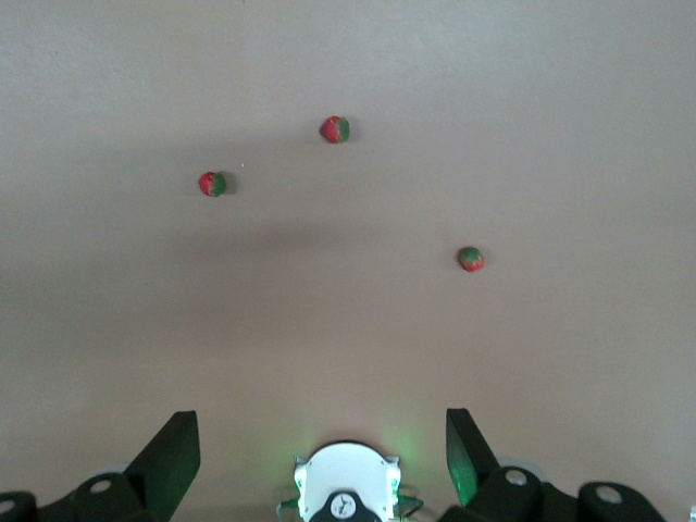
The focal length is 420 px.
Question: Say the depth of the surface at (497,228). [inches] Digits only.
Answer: 22.5

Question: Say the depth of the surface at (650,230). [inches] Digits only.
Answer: 22.2

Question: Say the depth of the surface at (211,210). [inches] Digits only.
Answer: 22.5

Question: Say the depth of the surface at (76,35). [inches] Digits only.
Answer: 19.3

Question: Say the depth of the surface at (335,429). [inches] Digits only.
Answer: 28.6

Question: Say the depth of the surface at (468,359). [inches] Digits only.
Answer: 25.9

